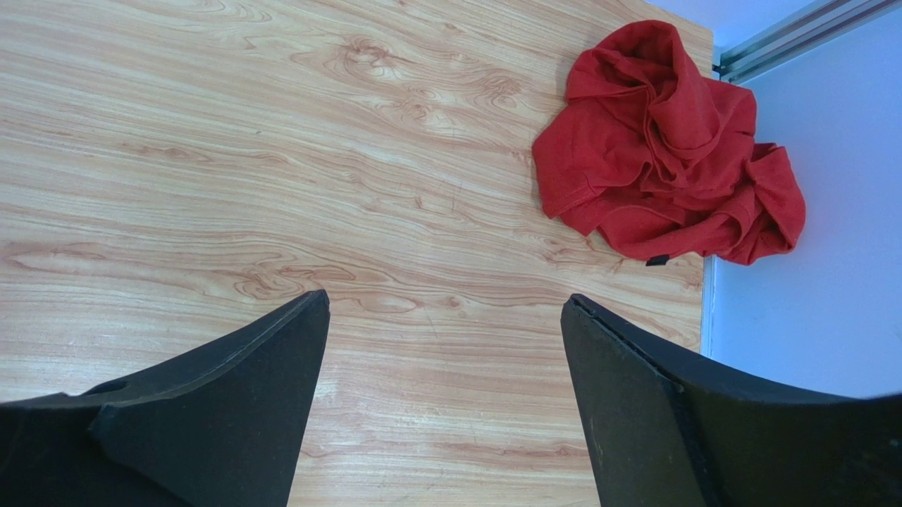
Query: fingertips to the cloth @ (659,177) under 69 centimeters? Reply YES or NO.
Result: YES.
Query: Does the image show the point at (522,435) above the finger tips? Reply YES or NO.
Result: NO.
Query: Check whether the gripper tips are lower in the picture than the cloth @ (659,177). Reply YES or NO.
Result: YES.
